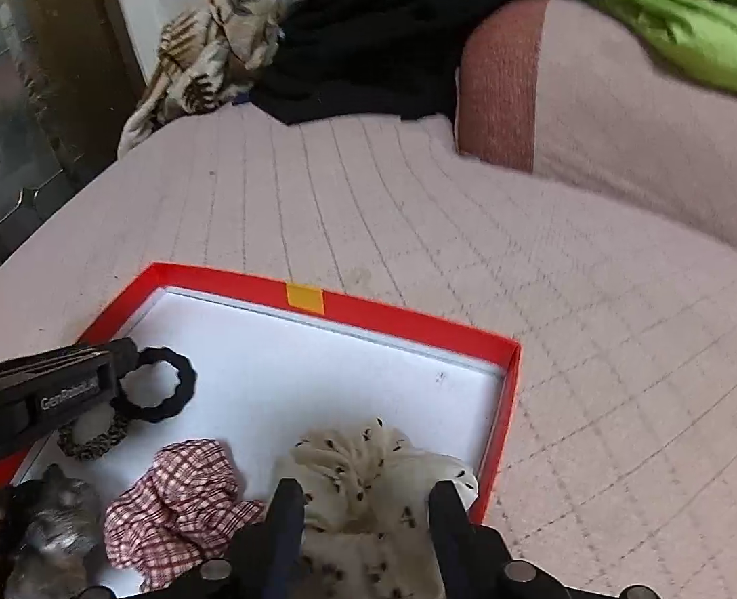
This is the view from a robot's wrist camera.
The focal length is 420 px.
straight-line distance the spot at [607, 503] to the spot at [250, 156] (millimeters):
479
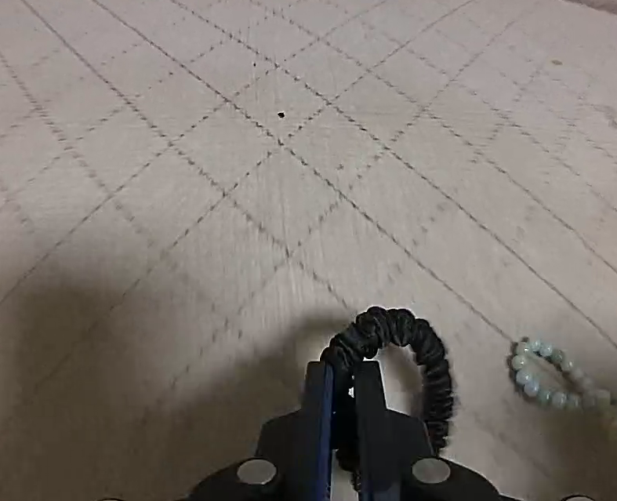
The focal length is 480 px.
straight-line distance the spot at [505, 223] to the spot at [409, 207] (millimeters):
45
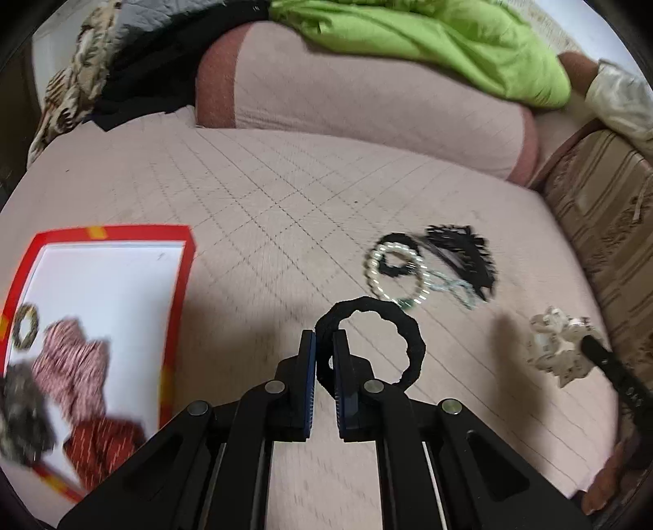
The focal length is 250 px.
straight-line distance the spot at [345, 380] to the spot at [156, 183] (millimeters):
338
